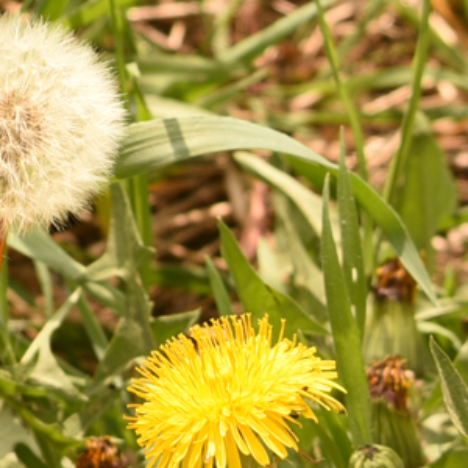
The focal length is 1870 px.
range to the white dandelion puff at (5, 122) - 342 mm
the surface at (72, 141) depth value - 349 mm
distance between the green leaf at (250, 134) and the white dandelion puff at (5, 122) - 92 mm
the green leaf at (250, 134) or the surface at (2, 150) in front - the surface at (2, 150)
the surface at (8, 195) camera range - 340 mm
